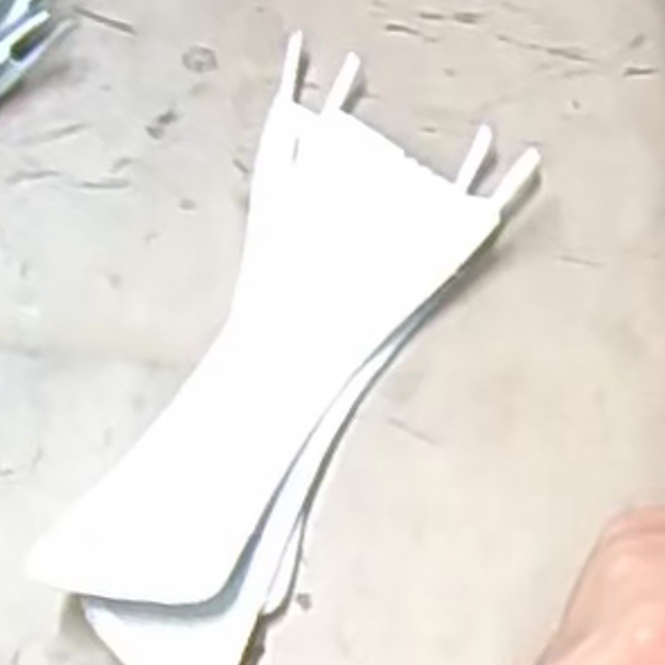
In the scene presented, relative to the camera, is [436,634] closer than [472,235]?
Yes

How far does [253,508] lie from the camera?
0.344 m

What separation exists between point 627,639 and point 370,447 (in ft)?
0.371

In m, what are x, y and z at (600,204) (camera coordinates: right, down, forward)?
(0.075, -0.036, 0.398)

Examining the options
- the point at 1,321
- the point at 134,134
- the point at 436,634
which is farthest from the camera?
the point at 134,134

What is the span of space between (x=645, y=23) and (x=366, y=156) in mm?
102

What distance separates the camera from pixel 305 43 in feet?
1.397

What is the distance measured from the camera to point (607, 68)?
0.425 metres

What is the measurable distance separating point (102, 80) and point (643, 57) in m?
0.161

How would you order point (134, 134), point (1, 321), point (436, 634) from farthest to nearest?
point (134, 134)
point (1, 321)
point (436, 634)

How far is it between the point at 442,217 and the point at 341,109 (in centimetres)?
4.7

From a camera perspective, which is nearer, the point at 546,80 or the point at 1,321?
the point at 1,321

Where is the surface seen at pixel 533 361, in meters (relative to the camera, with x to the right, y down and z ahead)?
(0.052, 0.008, 0.371)

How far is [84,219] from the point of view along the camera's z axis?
394 mm

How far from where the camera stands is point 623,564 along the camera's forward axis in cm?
27.5

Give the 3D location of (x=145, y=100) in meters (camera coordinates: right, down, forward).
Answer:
(-0.054, -0.068, 0.416)

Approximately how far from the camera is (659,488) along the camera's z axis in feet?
1.169

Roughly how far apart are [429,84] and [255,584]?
16.4 centimetres

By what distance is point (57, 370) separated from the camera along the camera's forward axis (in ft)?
1.199

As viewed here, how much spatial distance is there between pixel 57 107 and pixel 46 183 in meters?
0.028

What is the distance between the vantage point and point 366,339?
371 mm

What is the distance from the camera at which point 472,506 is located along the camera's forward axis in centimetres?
35.2
